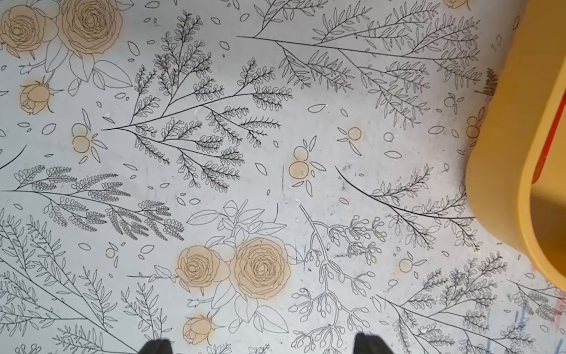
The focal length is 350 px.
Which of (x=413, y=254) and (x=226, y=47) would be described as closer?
(x=226, y=47)

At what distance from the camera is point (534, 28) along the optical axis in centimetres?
20.5

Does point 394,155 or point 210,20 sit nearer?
point 210,20

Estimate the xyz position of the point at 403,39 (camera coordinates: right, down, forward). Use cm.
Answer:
(7.5, -8.2, 22.4)

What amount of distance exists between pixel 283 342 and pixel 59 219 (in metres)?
0.16

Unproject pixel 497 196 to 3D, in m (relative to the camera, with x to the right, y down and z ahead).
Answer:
(0.110, 0.008, 0.193)

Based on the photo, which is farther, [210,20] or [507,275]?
[507,275]

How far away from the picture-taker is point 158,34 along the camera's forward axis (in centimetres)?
20.5

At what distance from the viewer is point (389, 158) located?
233 mm

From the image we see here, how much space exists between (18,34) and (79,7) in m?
0.04

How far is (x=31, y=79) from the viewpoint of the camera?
0.20 metres

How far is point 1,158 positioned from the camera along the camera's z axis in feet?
0.67

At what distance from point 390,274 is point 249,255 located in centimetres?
9.3

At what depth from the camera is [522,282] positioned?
0.836 feet

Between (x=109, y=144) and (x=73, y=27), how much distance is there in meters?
0.07

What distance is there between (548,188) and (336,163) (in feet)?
0.46

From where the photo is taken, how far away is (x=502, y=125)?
0.668 ft

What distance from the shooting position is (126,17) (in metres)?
0.20

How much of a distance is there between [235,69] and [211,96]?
0.071ft

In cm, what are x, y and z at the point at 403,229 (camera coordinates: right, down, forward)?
(7.8, 3.1, 24.0)

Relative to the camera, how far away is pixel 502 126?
20.3cm
